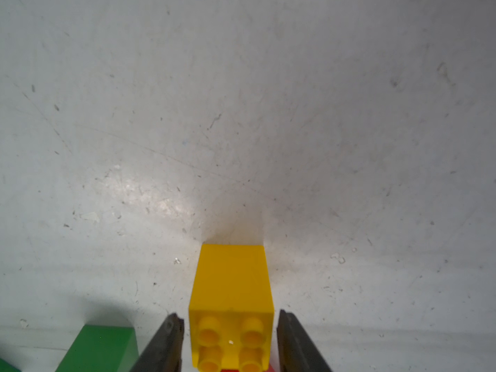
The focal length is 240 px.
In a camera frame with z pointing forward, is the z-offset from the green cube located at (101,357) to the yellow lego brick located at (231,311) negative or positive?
Negative
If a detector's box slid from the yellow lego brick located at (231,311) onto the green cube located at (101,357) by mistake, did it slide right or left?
Left
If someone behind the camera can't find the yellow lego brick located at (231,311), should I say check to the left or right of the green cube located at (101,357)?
Right
